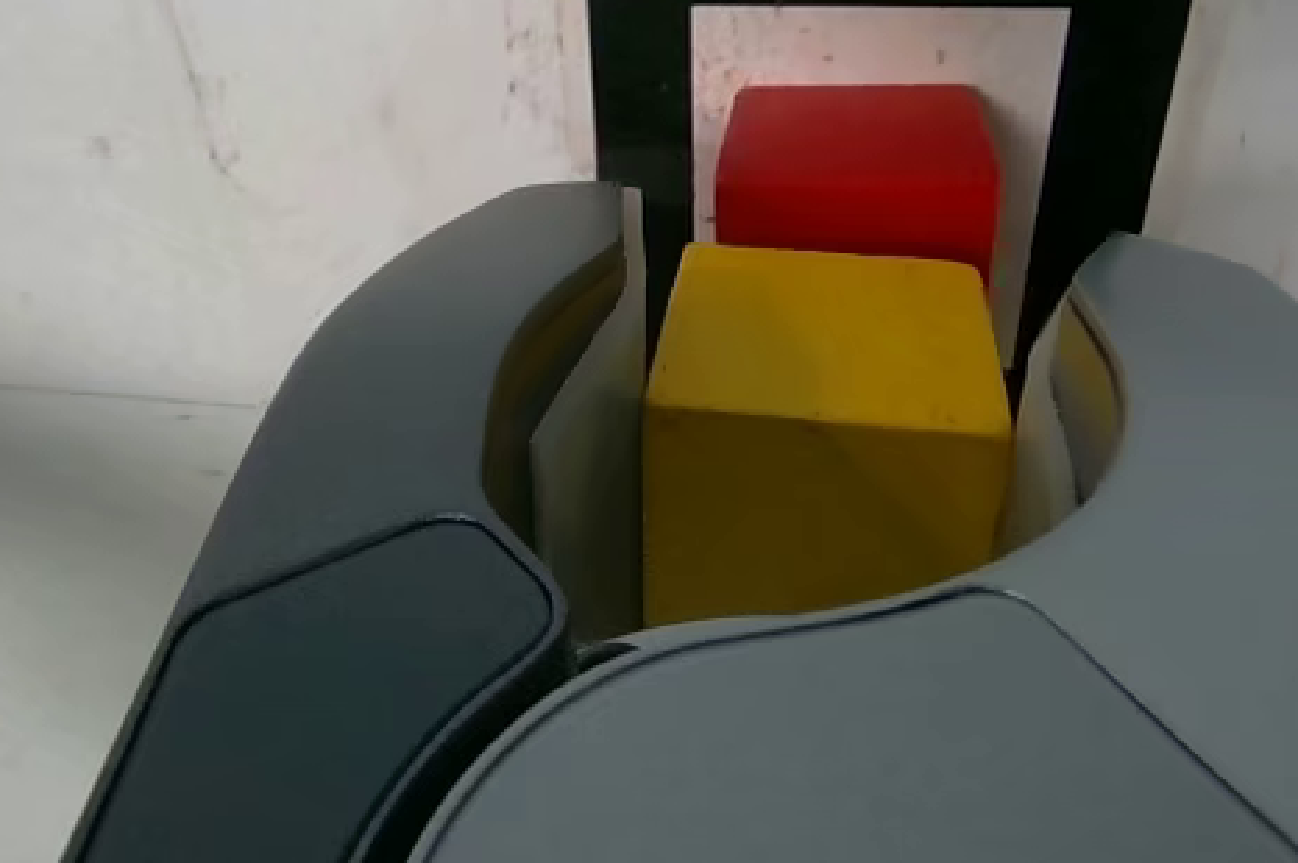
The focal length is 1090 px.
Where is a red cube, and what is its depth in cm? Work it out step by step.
Position in the image: (856, 173)
Edge pixels: (724, 140), (998, 193)
Apparent size = √((998 - 724)² + (193 - 140)²) = 279 px
Physical size ≈ 4.1 cm
Depth = focal length × physical size / apparent size = 1090 × 4.1 / 279 = 16.0 cm
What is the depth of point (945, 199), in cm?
15.0
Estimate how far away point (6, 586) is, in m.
0.30
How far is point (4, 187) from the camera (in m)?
0.23
